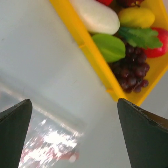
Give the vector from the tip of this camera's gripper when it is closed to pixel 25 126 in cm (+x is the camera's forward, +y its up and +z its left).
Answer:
(-2.0, -1.8, 4.2)

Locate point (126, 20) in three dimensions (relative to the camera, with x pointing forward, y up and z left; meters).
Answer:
(0.335, 0.140, -0.093)

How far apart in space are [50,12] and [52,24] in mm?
24

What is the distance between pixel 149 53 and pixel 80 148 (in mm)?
289

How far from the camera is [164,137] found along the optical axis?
74mm

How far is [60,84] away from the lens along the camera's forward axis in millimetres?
313

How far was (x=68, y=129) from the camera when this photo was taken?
32.9 cm

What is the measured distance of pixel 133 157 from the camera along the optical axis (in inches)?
4.38

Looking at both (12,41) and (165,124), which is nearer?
(165,124)

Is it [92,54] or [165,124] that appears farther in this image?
[92,54]

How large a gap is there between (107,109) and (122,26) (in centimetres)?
19.9

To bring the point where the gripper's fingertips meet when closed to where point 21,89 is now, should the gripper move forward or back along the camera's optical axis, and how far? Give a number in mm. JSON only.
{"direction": "forward", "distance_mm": 123}

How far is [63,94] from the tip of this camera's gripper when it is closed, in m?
0.173

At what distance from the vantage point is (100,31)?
1.003 ft

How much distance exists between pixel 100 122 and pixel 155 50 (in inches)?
8.85

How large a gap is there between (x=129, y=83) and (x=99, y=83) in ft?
0.228

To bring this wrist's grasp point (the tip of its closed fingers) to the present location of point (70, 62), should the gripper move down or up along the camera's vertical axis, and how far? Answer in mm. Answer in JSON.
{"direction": "up", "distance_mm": 66}

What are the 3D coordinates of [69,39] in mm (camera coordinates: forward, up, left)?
(319, 95, 31)

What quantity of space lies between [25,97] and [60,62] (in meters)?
0.098

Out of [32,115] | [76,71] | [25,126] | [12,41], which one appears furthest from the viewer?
[76,71]

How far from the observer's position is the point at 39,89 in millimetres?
291

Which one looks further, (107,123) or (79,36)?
(107,123)

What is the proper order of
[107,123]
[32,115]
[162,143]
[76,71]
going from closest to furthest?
[162,143]
[32,115]
[76,71]
[107,123]

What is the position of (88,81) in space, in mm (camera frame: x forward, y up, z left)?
(351, 5, -10)

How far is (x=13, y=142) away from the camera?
0.104m

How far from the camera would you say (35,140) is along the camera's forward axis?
0.291 m

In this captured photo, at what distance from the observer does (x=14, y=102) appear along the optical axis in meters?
0.267
